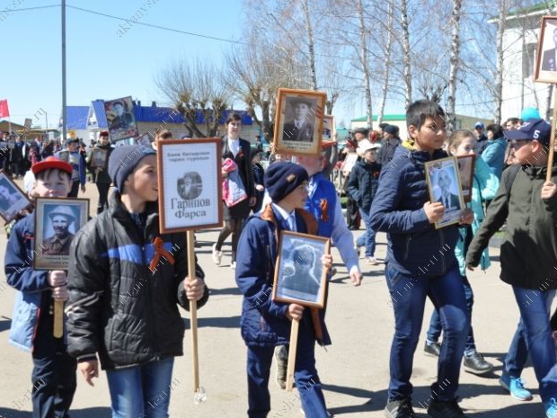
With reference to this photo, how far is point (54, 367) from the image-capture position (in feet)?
14.6

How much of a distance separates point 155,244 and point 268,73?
35.9 m

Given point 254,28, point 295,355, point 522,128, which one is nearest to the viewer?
point 295,355

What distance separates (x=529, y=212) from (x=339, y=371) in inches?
84.0

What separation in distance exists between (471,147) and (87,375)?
4157 millimetres

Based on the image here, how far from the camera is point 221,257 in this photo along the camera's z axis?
11.8 meters

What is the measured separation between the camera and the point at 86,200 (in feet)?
15.2

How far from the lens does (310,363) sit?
4.33 m

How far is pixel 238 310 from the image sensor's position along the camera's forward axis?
8.28m

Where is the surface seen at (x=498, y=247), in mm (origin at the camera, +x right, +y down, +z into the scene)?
(3659, 646, 11856)

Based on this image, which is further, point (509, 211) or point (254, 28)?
point (254, 28)

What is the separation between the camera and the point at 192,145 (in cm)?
386

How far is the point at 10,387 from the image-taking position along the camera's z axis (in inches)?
233

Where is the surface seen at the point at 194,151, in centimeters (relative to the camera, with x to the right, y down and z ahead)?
(-44, -30, 388)

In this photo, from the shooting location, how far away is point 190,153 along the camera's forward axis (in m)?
3.85

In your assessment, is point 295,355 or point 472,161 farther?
point 472,161

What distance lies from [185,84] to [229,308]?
43.3 metres

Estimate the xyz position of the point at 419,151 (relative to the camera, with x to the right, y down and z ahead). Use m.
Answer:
(0.93, -0.38, 4.75)

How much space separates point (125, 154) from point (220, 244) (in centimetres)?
763

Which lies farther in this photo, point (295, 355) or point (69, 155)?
point (69, 155)

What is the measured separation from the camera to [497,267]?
408 inches

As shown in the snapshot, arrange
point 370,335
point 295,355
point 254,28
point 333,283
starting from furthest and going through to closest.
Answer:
point 254,28 → point 333,283 → point 370,335 → point 295,355

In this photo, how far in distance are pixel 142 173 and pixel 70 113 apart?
6713 cm
